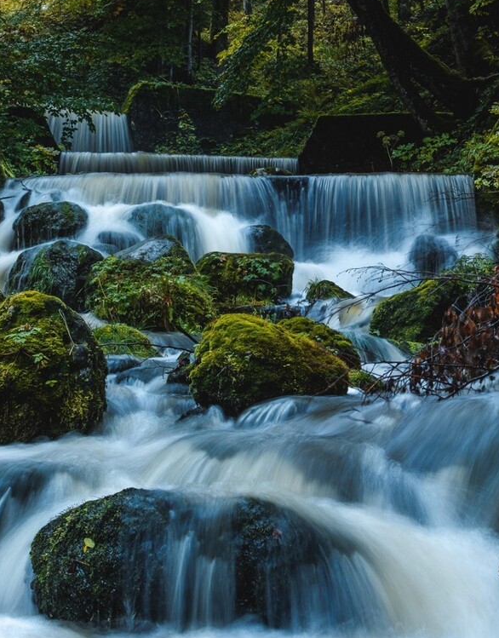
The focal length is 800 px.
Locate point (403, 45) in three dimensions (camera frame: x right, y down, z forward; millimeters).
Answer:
(2612, -4636, 13213)

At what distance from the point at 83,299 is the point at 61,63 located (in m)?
7.59

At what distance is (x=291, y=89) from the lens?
61.0 ft

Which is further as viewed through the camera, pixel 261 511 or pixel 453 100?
pixel 453 100

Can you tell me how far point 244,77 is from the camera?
1578 centimetres

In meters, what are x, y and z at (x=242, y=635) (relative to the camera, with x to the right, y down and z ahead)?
(-0.03, 1.48, 3.98)

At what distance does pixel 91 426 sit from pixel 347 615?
9.71ft

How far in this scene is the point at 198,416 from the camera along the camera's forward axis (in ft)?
21.5

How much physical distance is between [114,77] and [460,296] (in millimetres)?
15431

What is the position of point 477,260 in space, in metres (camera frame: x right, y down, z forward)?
(2.81, -0.73, 9.84)

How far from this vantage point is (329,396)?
6.55 meters

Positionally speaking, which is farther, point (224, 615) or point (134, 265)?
point (134, 265)

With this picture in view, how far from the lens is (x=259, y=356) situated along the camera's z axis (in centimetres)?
669

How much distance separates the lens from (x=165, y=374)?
7.41 metres

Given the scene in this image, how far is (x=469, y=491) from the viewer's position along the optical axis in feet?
16.1

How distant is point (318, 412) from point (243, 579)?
217cm

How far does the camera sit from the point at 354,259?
12343 millimetres

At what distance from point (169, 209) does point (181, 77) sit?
10722 millimetres

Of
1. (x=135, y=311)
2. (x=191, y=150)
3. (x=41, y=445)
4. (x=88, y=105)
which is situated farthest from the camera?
(x=191, y=150)

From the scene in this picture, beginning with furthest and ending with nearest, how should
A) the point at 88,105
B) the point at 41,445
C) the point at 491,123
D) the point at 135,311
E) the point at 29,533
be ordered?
the point at 88,105, the point at 491,123, the point at 135,311, the point at 41,445, the point at 29,533

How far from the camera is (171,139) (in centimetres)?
1970

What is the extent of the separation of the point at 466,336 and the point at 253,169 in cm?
1192
